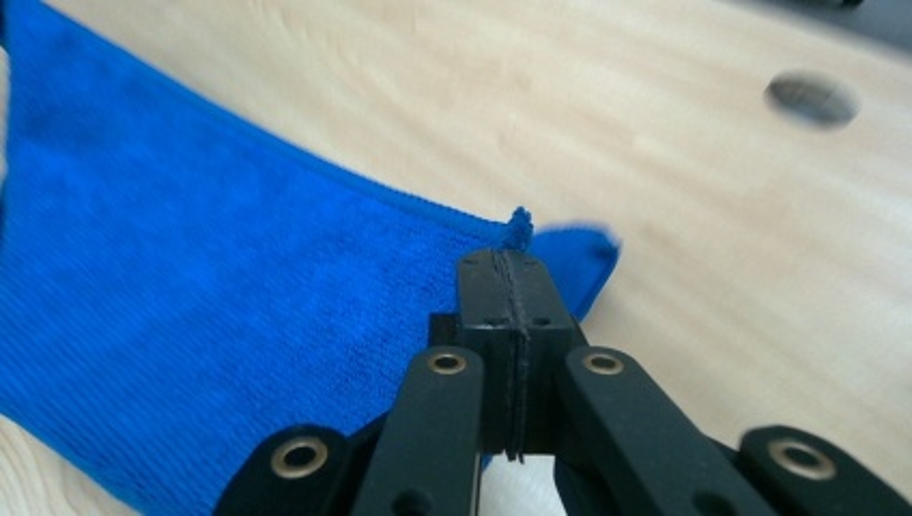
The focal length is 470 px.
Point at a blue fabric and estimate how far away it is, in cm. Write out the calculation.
Position in the image: (226, 278)
Edges: (109, 489), (263, 132)
Size in pixels = √((263 - 109)² + (489 - 132)²) = 389 px
Physical size ≈ 17.7 cm
Depth = focal length × physical size / size in pixels = 470 × 17.7 / 389 = 21.4 cm
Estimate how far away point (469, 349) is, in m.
0.08
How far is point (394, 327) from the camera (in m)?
0.18
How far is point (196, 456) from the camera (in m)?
0.15
